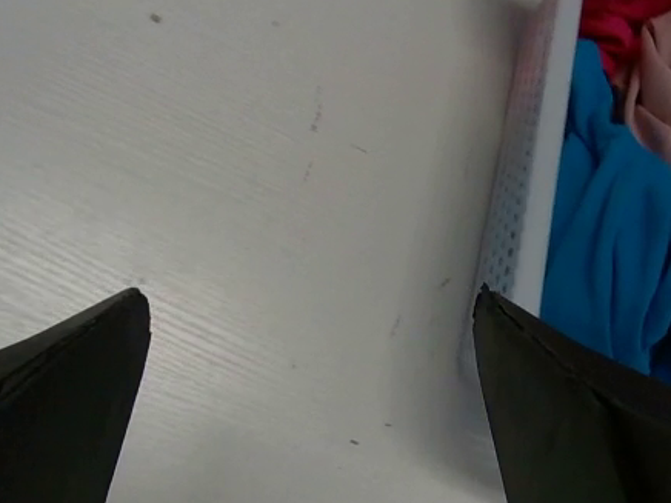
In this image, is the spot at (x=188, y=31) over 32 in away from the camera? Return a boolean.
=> False
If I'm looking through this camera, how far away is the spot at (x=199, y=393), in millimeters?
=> Somewhere near 303 mm.
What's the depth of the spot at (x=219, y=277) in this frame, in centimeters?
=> 32.2 cm from the camera.
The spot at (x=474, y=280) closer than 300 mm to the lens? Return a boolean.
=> False
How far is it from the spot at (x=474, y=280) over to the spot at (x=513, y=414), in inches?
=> It comes to 10.4 in.
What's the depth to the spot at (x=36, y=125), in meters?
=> Roughly 0.310 m from the viewpoint.
